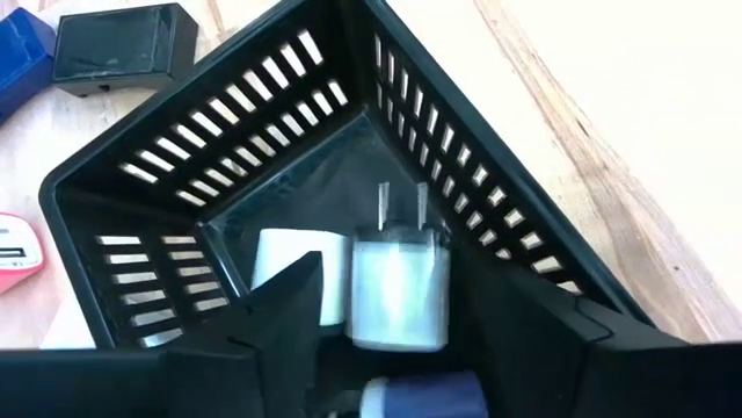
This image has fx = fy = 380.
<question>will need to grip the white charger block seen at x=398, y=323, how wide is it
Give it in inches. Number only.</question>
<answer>1.1</answer>
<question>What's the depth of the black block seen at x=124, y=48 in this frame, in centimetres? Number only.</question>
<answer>16.3</answer>
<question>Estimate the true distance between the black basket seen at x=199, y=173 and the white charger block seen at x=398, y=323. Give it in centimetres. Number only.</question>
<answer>8.7</answer>
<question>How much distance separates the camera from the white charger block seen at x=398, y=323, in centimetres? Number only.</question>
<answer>10.5</answer>
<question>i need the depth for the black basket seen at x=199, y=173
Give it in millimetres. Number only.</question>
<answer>134</answer>
